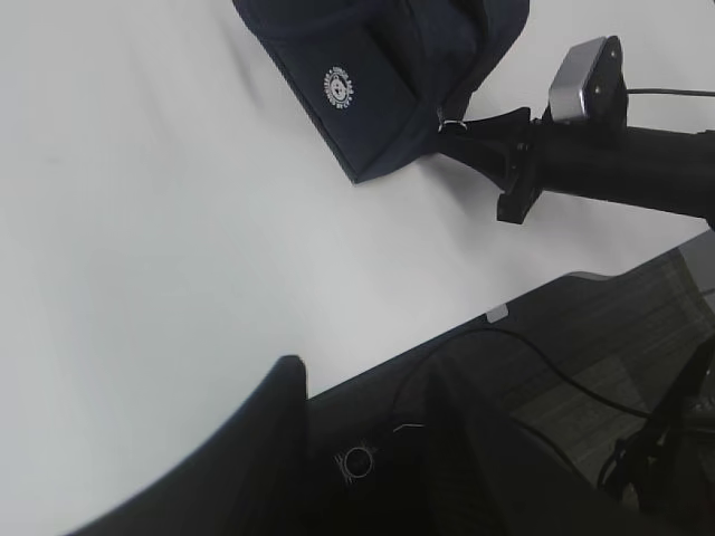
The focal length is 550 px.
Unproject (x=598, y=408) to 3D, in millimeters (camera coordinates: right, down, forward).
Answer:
(609, 401, 1403)

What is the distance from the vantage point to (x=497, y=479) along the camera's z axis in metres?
0.073

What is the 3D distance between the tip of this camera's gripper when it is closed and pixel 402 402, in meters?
1.195

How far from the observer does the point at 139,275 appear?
0.457 meters

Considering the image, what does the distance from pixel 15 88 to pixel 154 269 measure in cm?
20.0

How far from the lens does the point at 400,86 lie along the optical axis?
17.17 inches

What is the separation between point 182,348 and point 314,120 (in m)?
0.239

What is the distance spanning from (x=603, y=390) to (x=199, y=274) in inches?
50.17

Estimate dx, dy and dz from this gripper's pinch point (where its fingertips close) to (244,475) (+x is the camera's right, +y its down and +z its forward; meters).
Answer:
(-0.018, -0.005, -0.046)

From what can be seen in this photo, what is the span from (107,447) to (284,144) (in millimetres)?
296

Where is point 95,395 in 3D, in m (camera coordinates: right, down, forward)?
(-0.200, 0.111, 0.422)

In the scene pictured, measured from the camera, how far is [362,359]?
1.584 ft

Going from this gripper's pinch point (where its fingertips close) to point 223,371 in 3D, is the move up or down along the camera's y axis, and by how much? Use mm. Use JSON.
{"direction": "down", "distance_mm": 64}

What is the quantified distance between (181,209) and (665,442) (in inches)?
20.45

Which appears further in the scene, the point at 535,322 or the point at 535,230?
the point at 535,322

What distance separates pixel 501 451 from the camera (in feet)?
0.265

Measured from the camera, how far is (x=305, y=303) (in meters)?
0.485

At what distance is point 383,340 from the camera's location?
0.493 metres

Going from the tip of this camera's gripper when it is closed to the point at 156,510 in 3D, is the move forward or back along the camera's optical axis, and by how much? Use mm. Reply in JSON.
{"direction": "back", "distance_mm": 54}

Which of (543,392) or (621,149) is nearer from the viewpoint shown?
(621,149)

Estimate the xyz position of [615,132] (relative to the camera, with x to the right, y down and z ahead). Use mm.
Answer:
(169, -77, 363)

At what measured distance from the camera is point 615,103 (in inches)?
14.41

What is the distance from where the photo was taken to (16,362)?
0.415 meters

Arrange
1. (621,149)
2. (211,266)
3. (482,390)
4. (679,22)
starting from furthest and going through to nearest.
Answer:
(482,390) → (679,22) → (211,266) → (621,149)

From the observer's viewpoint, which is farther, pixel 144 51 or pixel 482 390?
pixel 482 390

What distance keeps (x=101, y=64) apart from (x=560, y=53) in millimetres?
496

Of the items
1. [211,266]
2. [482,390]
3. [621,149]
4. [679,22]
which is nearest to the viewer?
[621,149]
